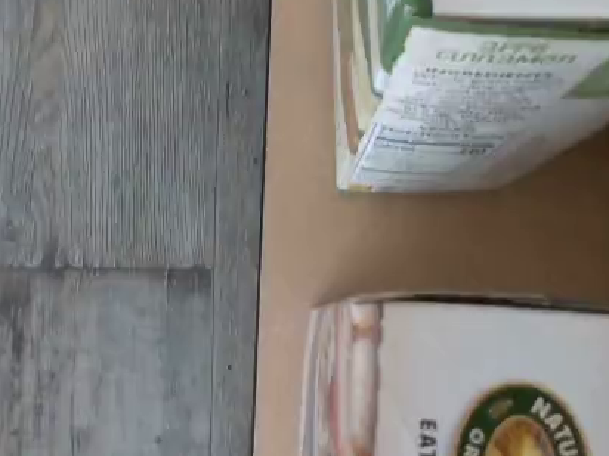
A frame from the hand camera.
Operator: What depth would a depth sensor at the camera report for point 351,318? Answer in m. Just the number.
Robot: 0.150
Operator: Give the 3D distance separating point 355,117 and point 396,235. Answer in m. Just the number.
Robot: 0.110
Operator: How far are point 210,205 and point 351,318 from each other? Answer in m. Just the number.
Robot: 0.285
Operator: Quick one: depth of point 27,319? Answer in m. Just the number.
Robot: 0.424
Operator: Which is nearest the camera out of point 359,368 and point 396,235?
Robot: point 359,368
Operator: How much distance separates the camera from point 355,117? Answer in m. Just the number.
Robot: 0.244
